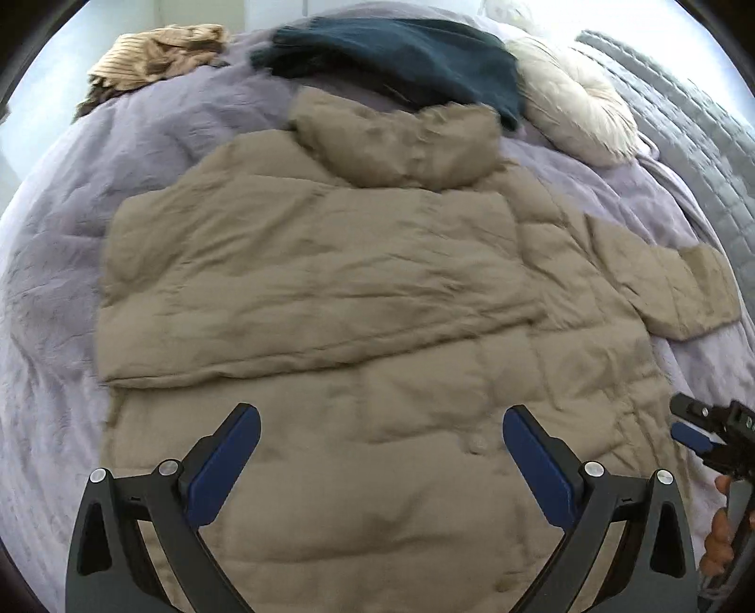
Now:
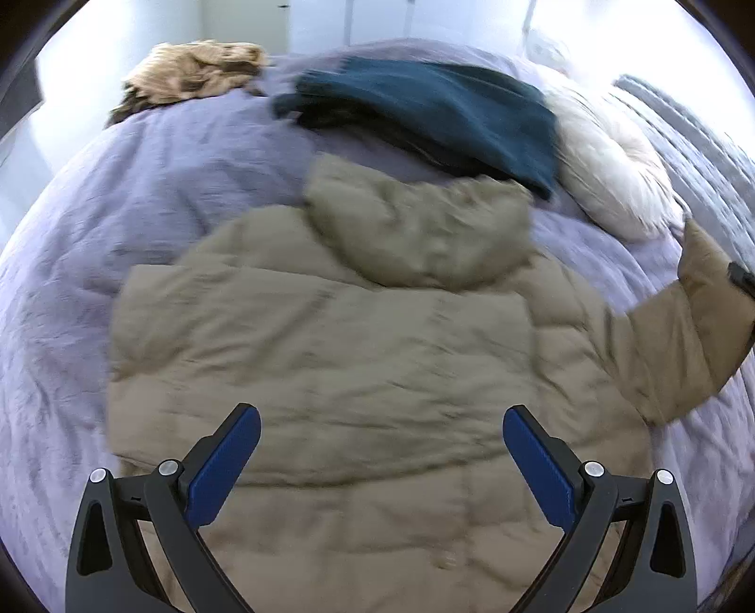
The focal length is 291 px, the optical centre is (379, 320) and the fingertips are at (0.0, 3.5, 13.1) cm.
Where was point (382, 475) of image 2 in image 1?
[394, 350]
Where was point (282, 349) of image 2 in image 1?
[280, 238]
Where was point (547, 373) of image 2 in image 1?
[537, 262]
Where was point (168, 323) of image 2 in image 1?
[163, 233]
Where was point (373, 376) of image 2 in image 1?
[372, 251]
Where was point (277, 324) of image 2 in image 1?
[274, 216]
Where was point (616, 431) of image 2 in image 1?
[613, 317]
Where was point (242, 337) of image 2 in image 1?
[240, 230]
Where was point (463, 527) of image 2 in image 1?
[487, 405]
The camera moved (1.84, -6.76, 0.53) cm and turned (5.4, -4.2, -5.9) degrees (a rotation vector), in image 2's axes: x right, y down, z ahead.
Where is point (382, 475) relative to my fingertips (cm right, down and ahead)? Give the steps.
Match in image 1: (394, 350)
Lens distortion: too large to triangulate
Depth ≈ 18.2 cm
Right of the camera ≈ 0.2 cm
Down from the camera ≈ 10.7 cm
From the fingertips = (right, down, depth) - fingertips = (0.2, 10.7, 18.2) - (0.0, 3.5, 13.1) = (0.2, 7.2, 5.1) cm
Between the fingers? no
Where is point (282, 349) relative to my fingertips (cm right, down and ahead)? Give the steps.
Match in image 1: (280, 238)
Lens distortion: too large to triangulate
Depth ≈ 19.8 cm
Right of the camera ≈ -6.9 cm
Down from the camera ≈ 2.0 cm
From the fingertips = (right, down, depth) - fingertips = (-6.9, 2.0, 19.8) - (0.0, 3.5, 13.1) = (-6.9, -1.5, 6.7) cm
Between the fingers? no
